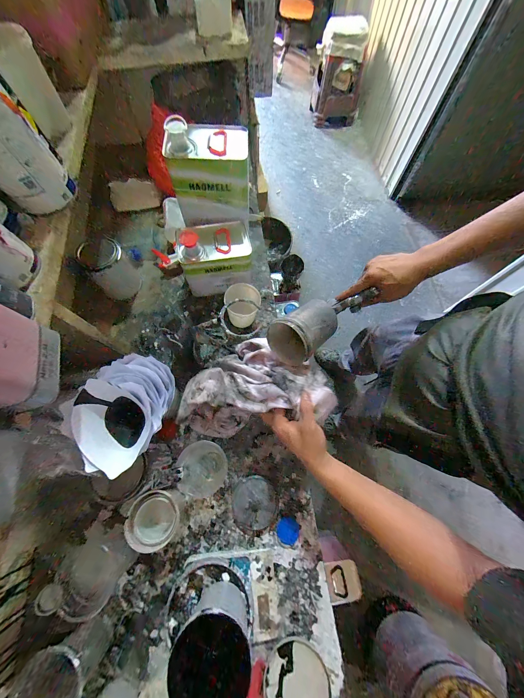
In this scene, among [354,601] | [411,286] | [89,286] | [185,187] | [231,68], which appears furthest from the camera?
[354,601]

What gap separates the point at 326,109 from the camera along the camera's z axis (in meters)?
1.994

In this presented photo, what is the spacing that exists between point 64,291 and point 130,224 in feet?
0.907

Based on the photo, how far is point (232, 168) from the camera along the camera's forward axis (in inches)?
19.82

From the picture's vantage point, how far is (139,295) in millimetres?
678

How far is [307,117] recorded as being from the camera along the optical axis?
2035mm

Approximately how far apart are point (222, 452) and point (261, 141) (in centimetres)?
226.3

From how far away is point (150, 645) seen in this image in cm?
42.1

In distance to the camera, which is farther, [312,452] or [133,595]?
[133,595]

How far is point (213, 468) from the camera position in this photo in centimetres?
52.6

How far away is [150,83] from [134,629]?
4.124 feet

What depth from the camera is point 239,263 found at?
1.951ft

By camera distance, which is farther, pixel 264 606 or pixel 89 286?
pixel 89 286

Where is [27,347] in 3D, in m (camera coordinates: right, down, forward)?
(-0.283, -0.001, 0.286)

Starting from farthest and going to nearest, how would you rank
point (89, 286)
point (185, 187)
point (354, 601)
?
point (354, 601), point (89, 286), point (185, 187)

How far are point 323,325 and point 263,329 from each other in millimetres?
261

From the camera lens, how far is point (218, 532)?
49.0 centimetres

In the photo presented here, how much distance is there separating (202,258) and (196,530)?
0.593m

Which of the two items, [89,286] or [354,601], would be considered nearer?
[89,286]

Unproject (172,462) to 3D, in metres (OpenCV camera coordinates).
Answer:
(-0.196, 0.249, 0.522)

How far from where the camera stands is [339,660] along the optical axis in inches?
16.15

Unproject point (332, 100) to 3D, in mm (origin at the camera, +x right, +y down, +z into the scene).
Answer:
(577, -2042, 1948)

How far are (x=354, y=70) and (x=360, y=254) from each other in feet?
4.443
